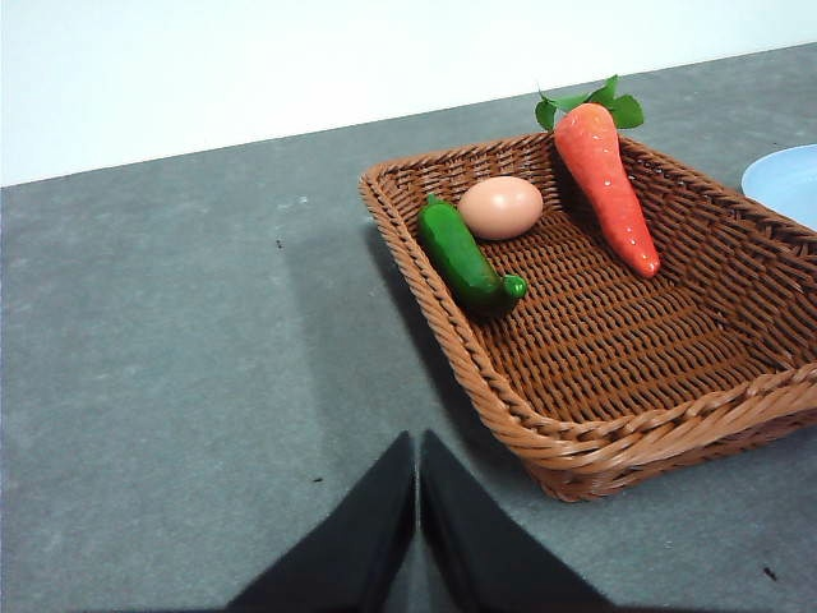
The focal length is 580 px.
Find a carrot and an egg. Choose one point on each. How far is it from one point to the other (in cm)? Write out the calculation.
Carrot: pixel (612, 185), depth ≈ 37.7 cm
Egg: pixel (498, 208), depth ≈ 39.1 cm
Offset across the image ≈ 7.3 cm
Depth offset = 39.1 - 37.7 = 1.4 cm
Distance = sqrt(offset across the image^2 + depth offset^2) = sqrt(7.3^2 + 1.4^2) = 7.4 cm
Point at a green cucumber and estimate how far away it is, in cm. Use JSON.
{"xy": [462, 259], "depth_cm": 34.8}
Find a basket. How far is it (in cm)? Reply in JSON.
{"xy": [511, 409], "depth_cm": 20.6}
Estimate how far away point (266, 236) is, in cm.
48.5
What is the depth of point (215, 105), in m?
0.671
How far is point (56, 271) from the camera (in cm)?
46.5
